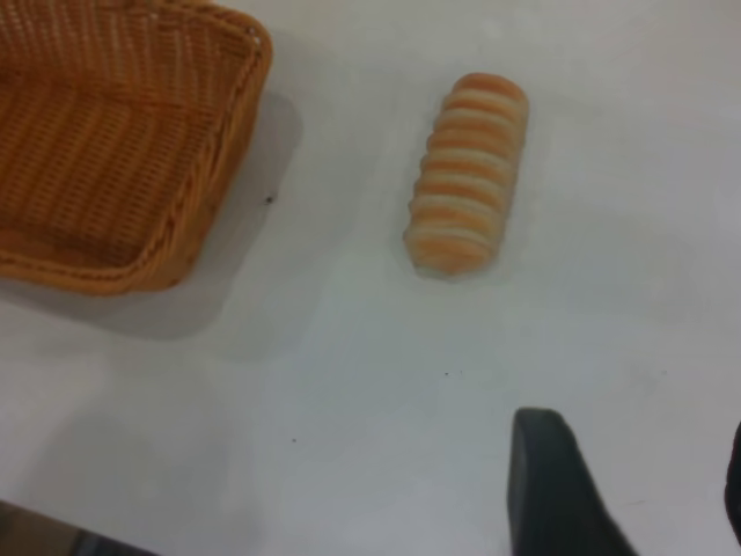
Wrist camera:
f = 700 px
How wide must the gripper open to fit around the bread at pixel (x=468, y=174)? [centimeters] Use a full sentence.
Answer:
Measured across, the bread at pixel (x=468, y=174) comes to 6.4cm.
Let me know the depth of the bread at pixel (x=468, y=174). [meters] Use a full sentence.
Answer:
From the lens, the bread at pixel (x=468, y=174) is about 0.451m away.
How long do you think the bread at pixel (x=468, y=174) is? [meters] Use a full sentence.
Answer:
The true length of the bread at pixel (x=468, y=174), not its pixel size, is 0.142m.
